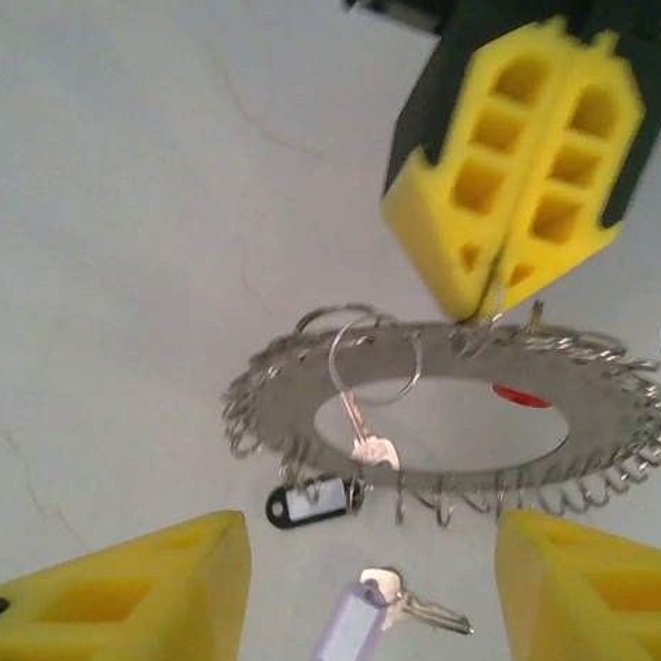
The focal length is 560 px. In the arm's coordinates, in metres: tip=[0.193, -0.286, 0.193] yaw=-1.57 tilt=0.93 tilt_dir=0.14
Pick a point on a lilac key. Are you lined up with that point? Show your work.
Lilac key: pixel (360, 626)
Spot straight below the gripper: (449, 582)
Offset right in the picture ≈ -0.041 m
Offset up in the picture ≈ -0.018 m
Picture right, in the arm's axes = (cos(yaw), sin(yaw)) = (cos(-1.57), sin(-1.57)) = (0.001, -1.000)
Picture up, in the arm's axes = (-sin(yaw), cos(yaw)) = (1.000, 0.001)
Move = offset right × picture right + offset up × picture up = -0.041 × (0.001, -1.000) + (-0.018) × (1.000, 0.001) = (-0.018, 0.041) m
New position = tip + move = (0.193, -0.286) + (-0.018, 0.041) = (0.175, -0.245) m
Length of the move = √((-0.018)² + 0.041²) = 0.045 m
Lined up (within 0.02 m)? 0.045 ≥ 0.02, so no
